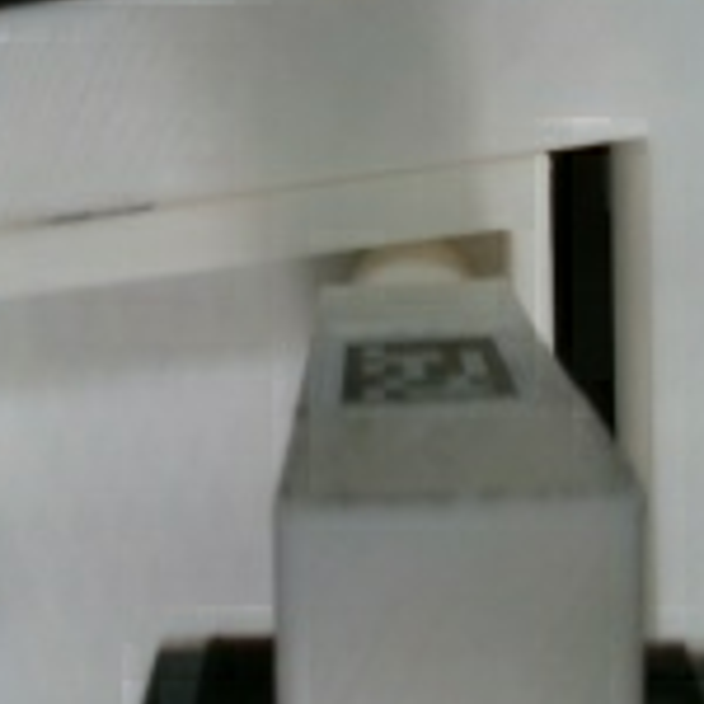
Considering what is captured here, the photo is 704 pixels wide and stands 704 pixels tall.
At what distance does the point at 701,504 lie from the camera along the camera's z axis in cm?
12.6

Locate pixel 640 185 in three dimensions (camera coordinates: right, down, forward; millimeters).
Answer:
(49, -16, 123)

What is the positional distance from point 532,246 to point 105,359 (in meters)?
0.09

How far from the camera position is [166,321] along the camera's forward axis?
0.524ft

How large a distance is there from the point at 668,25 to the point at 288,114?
0.208 ft

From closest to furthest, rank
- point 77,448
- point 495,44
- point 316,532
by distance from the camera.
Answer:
point 316,532, point 495,44, point 77,448

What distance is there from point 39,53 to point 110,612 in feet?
0.24

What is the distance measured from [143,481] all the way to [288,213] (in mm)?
58

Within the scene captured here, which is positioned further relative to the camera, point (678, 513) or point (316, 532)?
point (678, 513)

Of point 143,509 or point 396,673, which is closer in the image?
point 396,673

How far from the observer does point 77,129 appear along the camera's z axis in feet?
0.43

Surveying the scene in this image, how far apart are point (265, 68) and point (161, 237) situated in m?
0.03

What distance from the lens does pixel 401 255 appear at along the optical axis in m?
0.13

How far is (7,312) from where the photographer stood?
0.16 m

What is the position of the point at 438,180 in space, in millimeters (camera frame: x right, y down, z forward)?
(15, -16, 125)

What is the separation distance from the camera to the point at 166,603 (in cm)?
16.9

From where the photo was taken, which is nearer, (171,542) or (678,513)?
(678,513)

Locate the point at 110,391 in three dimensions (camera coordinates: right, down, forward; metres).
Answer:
(-0.052, 0.005, 0.164)

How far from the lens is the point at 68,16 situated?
12.7 cm

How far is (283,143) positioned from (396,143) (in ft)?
0.06

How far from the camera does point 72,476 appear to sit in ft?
0.55

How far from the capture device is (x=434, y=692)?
0.06m

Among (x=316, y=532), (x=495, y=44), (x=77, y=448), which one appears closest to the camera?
(x=316, y=532)
